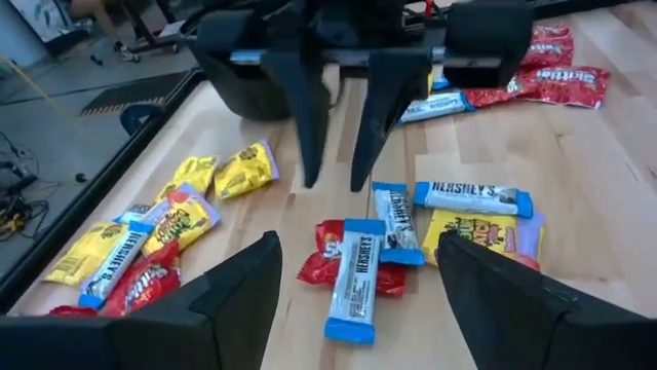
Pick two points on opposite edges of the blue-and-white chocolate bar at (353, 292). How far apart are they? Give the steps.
Real size ≈ 9.4 cm
Opposite edges: (349, 341), (360, 219)
Size in pixels = √((360 − 349)² + (341 − 219)²) = 122 px
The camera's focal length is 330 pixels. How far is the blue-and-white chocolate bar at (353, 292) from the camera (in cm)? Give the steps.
Depth = focal length × real size / size in pixels = 330 × 9.4 / 122 = 25.4 cm
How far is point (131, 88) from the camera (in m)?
3.221
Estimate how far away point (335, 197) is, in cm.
33.2
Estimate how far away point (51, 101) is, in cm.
353.6
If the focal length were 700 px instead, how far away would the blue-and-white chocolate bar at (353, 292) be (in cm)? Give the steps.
Depth = focal length × real size / size in pixels = 700 × 9.4 / 122 = 53.9 cm
